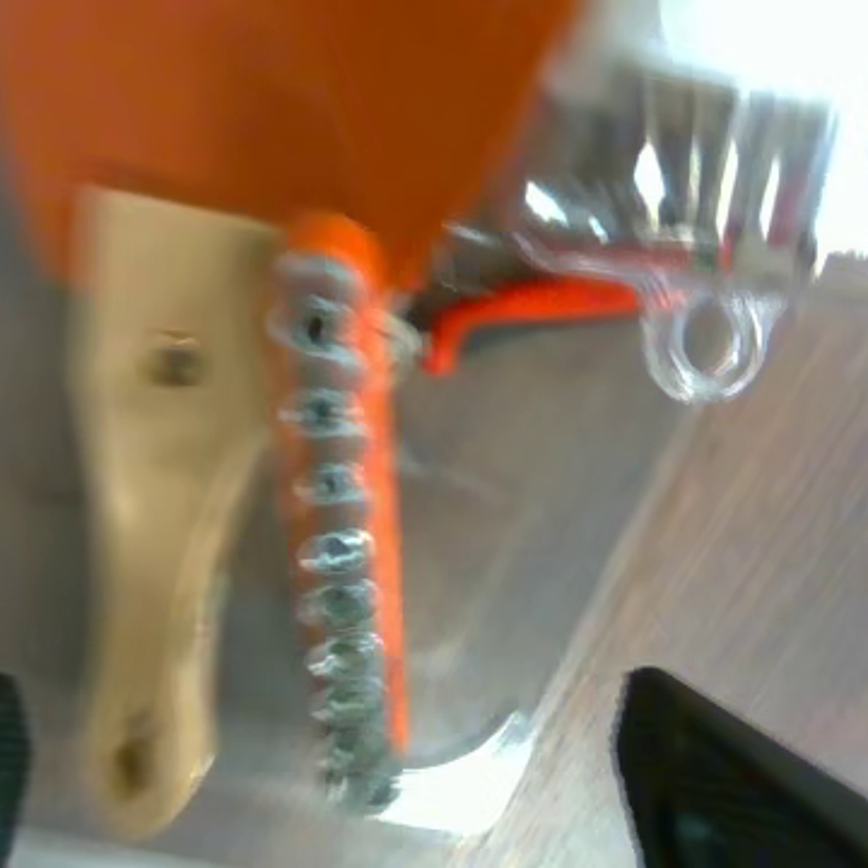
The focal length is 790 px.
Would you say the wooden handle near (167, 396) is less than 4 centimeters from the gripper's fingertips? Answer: nope
